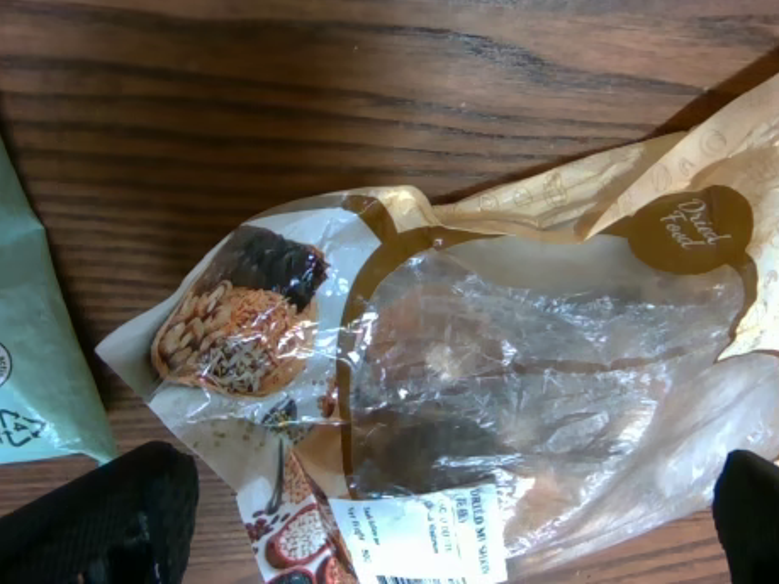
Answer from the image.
Prompt: I need to line up with the teal packet near (0, 391). How far sideways? In inches, please. No need to be exact. Write numbers in words.
Response: four inches left

Prompt: you need to point at the label near (423, 539) - up or down in your camera picture?
Response: down

Prompt: The teal packet near (0, 391) — depth? In inches, please. No need to be exact. Write numbers in words.
Response: four inches

